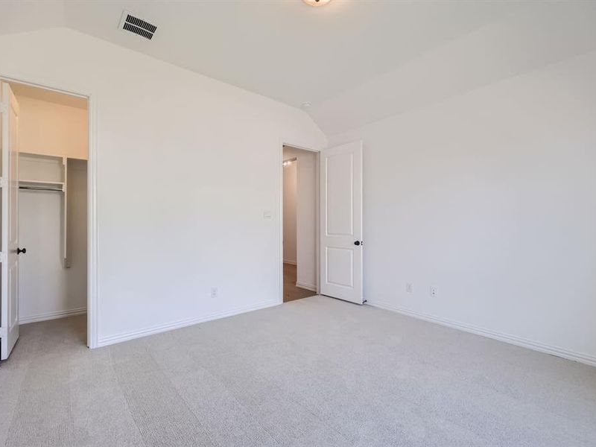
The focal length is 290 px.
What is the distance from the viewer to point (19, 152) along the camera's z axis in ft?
10.9

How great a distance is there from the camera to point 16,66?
2.35 m

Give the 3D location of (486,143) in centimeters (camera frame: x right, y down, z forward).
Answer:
(193, -82, 304)

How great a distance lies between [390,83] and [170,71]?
2.42m

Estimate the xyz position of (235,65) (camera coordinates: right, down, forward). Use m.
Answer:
(-0.67, -1.69, 3.16)

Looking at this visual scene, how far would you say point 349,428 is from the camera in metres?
1.65

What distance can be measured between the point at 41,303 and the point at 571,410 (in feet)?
16.4

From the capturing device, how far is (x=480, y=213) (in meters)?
3.08

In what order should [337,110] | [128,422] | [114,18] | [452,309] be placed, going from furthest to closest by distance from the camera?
1. [337,110]
2. [452,309]
3. [114,18]
4. [128,422]

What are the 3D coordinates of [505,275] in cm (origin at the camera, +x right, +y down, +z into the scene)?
(203, 51, 290)

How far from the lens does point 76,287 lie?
3.68 meters

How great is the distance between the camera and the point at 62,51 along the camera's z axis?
2.54 meters

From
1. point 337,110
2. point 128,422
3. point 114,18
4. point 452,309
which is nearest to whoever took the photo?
point 128,422

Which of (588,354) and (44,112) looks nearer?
(588,354)

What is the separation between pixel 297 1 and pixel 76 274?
3914 millimetres

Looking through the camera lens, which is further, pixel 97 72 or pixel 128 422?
pixel 97 72

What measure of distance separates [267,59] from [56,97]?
2455mm

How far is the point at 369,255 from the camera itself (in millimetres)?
4151

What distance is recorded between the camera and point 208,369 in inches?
90.5

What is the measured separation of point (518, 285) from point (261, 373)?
2.50 metres

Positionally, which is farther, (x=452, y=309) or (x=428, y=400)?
(x=452, y=309)

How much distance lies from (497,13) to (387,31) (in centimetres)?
83

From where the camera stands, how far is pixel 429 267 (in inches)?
138
